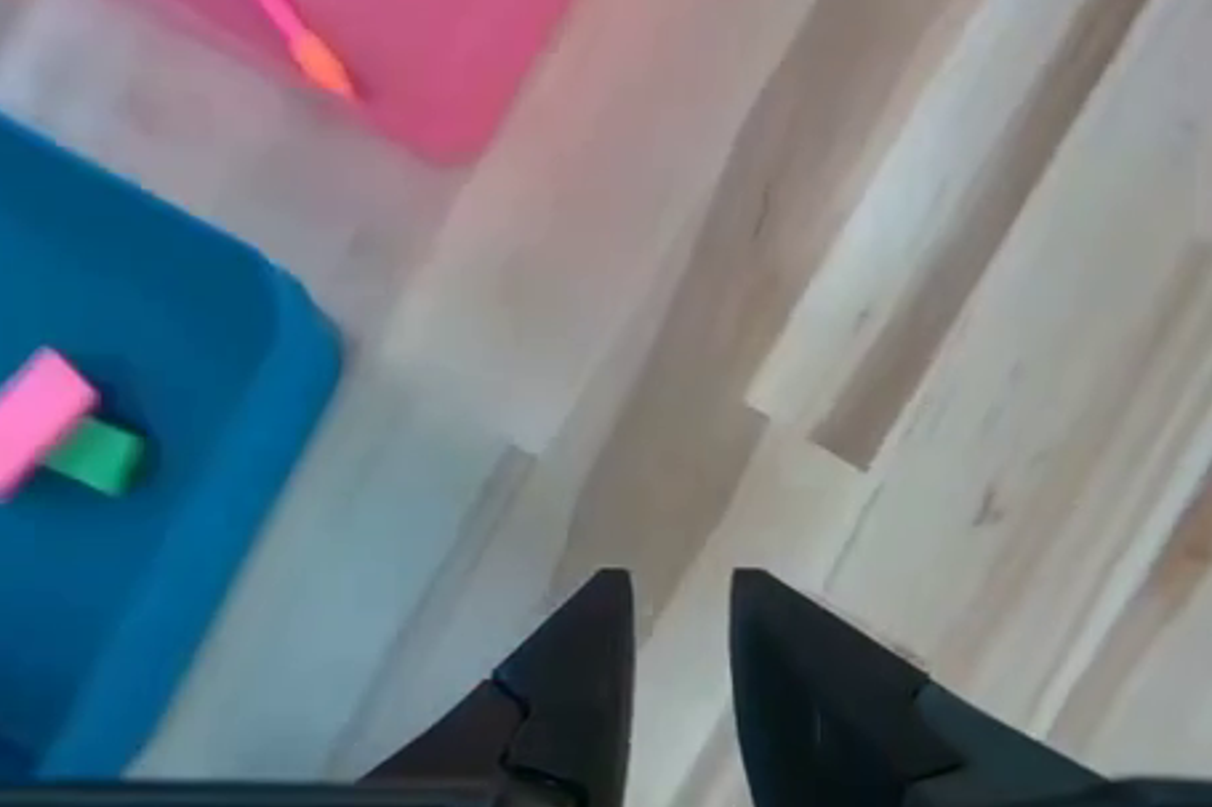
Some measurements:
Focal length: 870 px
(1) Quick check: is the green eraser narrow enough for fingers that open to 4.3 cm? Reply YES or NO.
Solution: YES
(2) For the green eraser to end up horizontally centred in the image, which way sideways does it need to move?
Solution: right
